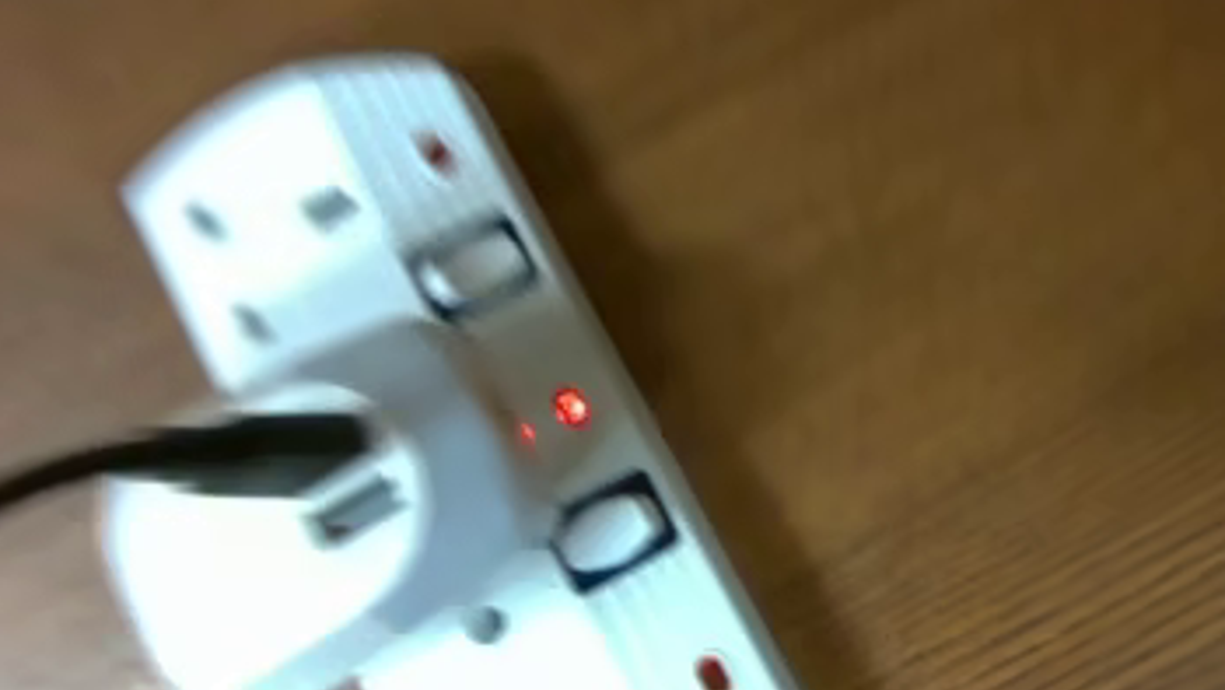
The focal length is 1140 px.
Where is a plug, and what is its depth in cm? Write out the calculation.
Pixel: (288, 572)
Endpoints: (142, 637), (503, 407)
Size in the image = √((503 - 142)² + (637 - 407)²) = 428 px
True size ≈ 6.7 cm
Depth = focal length · true size / size in the image = 1140 · 6.7 / 428 = 17.8 cm
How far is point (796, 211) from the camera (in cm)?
22.0
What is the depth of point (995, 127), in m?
0.21
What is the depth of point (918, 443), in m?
0.21
